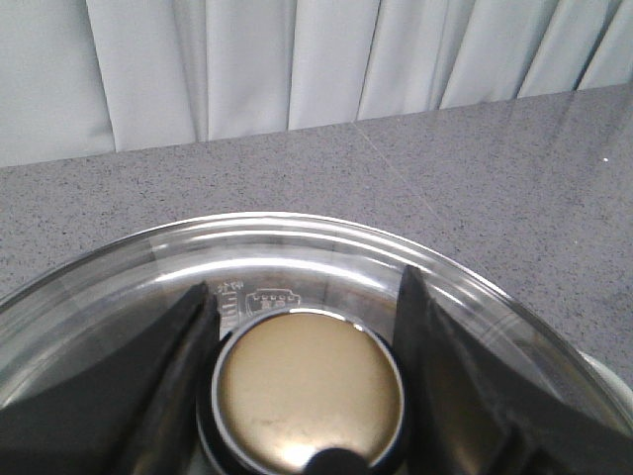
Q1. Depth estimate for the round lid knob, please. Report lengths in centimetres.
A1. Roughly 9.6 cm

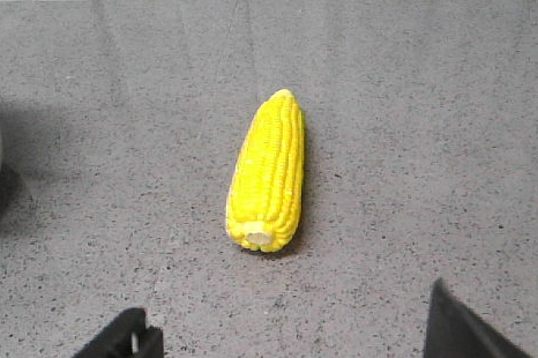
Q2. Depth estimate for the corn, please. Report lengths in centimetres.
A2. Roughly 37.3 cm

